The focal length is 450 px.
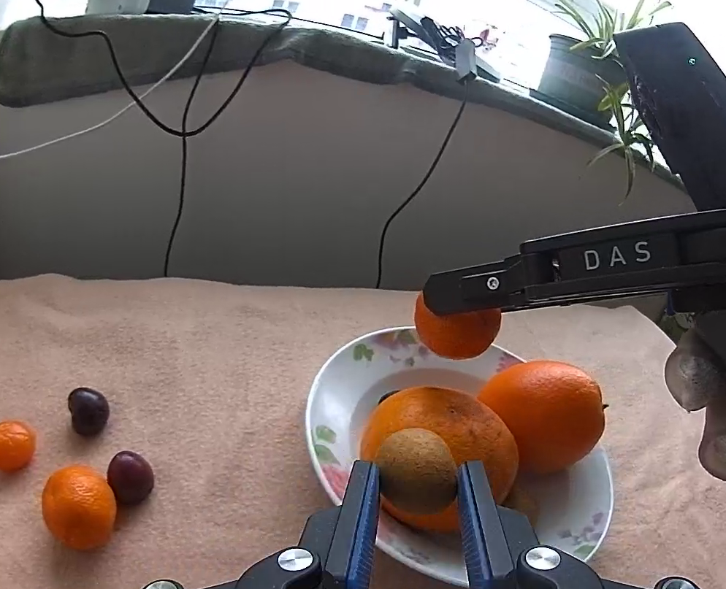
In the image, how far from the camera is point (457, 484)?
11.2 centimetres

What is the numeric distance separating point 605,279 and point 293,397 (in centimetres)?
19.0

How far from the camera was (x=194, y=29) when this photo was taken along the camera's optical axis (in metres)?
0.34

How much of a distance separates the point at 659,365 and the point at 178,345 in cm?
46.4

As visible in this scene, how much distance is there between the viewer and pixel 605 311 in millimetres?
486

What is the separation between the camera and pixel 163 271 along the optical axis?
1.486 ft

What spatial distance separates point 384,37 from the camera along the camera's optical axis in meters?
0.77

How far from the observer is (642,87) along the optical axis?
0.433 ft

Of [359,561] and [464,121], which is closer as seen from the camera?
[359,561]

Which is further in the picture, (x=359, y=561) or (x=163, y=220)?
(x=163, y=220)

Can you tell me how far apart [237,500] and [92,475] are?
0.07 meters

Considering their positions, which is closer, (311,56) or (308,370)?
(308,370)

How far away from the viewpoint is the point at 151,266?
44.6cm

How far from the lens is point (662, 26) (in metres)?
0.12

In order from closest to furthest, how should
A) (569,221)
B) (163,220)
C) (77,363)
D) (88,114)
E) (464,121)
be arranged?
(77,363) → (88,114) → (163,220) → (464,121) → (569,221)

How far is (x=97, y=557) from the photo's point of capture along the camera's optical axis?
0.486 ft

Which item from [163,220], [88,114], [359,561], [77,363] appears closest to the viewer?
[359,561]

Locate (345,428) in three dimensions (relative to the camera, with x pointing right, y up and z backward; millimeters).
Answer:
(-10, -69, -225)

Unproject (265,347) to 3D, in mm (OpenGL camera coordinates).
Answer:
(-64, -33, -289)

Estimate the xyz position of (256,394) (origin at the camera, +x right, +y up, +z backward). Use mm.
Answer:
(-63, -57, -252)

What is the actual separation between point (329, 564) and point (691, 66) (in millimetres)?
180

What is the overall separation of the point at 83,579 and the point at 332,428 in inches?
5.71

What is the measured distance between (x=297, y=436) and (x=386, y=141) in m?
0.32
